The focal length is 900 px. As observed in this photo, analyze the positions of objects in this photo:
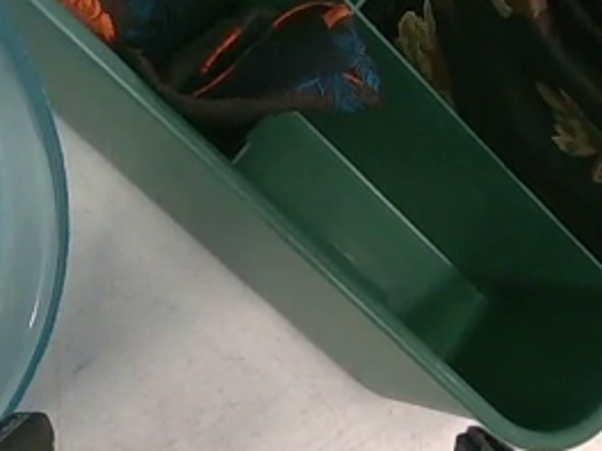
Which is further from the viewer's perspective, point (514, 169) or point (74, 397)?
point (74, 397)

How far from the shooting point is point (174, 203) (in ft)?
0.876

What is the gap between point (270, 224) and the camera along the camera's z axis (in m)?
0.204

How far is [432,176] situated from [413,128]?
0.021m

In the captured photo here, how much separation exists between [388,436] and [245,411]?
0.173 ft

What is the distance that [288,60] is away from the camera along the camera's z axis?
213 millimetres

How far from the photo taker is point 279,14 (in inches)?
9.44

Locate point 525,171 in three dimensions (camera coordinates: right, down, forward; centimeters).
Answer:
(5.9, -1.4, 24.1)

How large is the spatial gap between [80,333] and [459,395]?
118 mm

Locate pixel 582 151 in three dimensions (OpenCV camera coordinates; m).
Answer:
(0.069, -0.018, 0.225)

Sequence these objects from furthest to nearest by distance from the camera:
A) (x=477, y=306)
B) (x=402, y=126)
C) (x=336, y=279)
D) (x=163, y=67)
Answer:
(x=477, y=306), (x=402, y=126), (x=163, y=67), (x=336, y=279)

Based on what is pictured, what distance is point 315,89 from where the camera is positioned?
0.626 feet

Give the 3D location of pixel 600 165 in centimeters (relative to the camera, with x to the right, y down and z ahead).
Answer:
(7.4, -1.4, 22.6)

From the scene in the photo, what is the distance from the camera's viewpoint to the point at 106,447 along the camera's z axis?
26.5 centimetres

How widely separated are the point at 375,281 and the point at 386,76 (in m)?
0.082

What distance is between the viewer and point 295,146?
0.299m

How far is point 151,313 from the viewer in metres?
0.276

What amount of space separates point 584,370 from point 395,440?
8.1 centimetres

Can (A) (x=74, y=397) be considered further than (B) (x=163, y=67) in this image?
Yes

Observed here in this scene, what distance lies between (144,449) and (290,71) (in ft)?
0.426

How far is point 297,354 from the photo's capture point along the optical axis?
11.52 inches

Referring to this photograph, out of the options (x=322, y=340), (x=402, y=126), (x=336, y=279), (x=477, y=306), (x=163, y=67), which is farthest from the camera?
(x=477, y=306)

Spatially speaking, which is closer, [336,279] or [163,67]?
[336,279]
